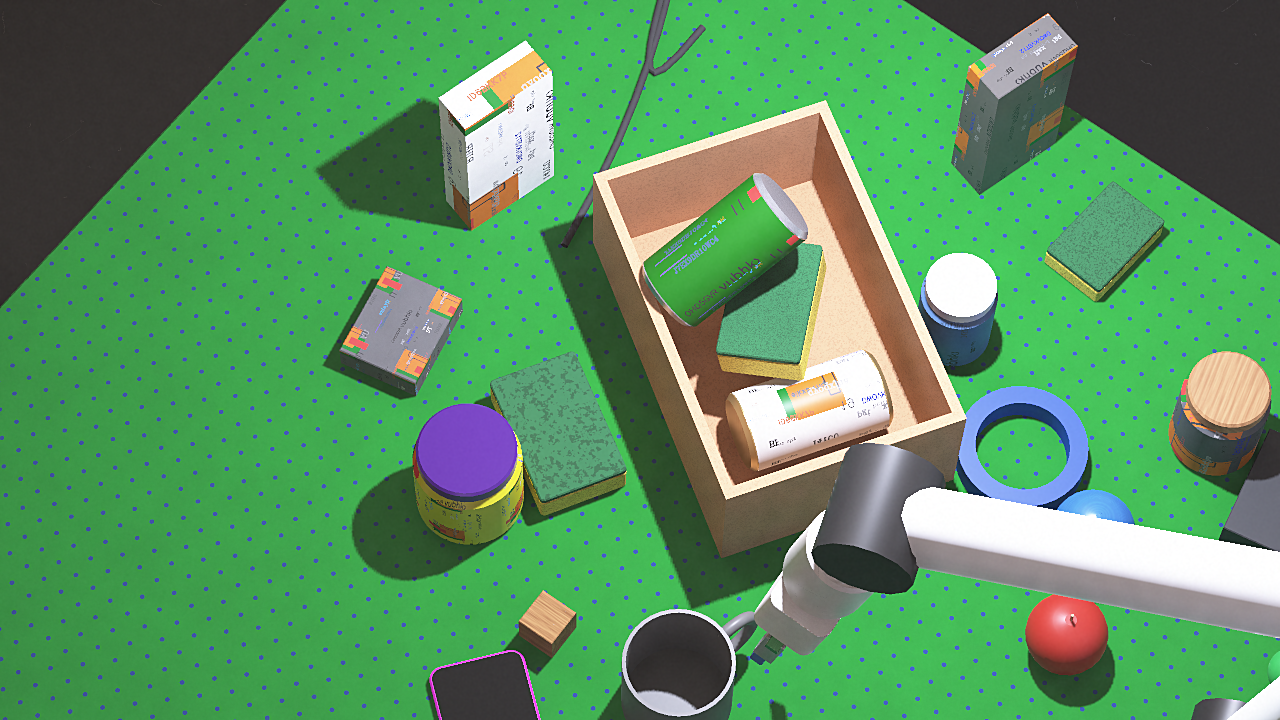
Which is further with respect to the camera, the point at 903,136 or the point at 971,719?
the point at 903,136

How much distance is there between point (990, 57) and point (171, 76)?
1.436 meters

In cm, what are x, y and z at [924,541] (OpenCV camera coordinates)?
(19.4, 12.3, 255.5)

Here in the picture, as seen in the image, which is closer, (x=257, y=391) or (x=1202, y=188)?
(x=257, y=391)

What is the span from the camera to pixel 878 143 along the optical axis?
10.355 feet

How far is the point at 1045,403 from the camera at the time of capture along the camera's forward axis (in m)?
3.030

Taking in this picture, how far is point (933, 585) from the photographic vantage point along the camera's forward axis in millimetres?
2988

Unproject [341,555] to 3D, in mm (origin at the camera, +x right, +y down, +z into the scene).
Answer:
(-238, 156, 2993)

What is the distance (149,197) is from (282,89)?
0.487ft

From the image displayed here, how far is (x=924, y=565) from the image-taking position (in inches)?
101.13

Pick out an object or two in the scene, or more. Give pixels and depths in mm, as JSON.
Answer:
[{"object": "box", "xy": [497, 135], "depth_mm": 3005}, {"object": "mug", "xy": [682, 666], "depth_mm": 2952}]

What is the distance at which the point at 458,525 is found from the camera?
2957mm

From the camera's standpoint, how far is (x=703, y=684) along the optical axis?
2946 millimetres

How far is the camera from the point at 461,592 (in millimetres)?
2980

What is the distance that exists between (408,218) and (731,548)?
0.401 meters

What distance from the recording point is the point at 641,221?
309.1 centimetres

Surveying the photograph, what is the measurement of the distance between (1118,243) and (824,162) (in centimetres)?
25.2

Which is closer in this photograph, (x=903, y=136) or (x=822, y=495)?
(x=822, y=495)
